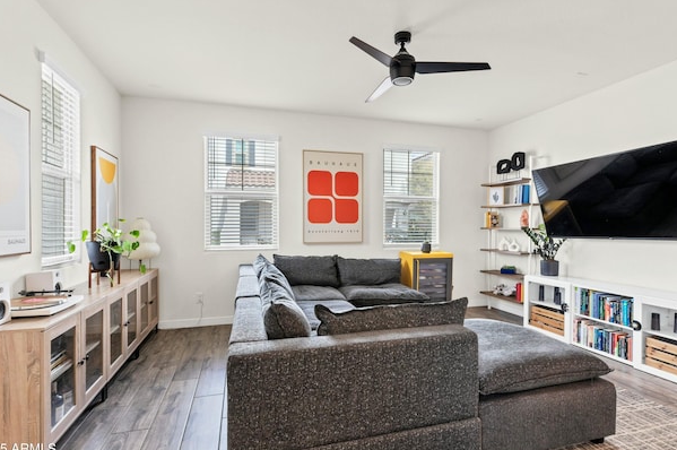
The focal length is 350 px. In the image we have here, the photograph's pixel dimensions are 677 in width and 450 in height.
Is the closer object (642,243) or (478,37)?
(478,37)

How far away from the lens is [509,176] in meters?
5.06

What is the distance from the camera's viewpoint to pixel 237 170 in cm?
453

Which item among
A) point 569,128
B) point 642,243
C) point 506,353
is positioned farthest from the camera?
point 569,128

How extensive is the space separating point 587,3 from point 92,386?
416cm

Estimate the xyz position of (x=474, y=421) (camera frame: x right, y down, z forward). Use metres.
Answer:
(0.65, 0.95, 1.66)

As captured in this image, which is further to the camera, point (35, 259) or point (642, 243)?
point (642, 243)

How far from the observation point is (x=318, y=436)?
1458mm

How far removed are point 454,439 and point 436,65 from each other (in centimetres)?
237

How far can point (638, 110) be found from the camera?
3.46 m

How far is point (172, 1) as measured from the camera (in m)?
2.36

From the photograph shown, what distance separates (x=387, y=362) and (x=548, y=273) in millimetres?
3460

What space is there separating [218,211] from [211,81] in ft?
5.14

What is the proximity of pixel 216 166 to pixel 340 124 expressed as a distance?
1.78 metres

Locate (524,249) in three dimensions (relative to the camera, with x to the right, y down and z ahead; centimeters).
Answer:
(255, 34, 477)

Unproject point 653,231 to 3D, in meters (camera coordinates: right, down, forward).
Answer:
(2.88, 0.06, 3.18)

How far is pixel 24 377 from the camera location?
5.52 feet

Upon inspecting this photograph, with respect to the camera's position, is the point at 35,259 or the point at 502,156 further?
the point at 502,156

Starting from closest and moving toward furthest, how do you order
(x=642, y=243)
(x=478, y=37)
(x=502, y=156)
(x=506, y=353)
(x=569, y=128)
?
(x=506, y=353) < (x=478, y=37) < (x=642, y=243) < (x=569, y=128) < (x=502, y=156)

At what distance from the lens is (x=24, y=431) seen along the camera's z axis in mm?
1688

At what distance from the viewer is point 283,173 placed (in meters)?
4.65

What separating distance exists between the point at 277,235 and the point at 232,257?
0.64 meters

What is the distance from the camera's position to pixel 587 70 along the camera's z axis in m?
3.37
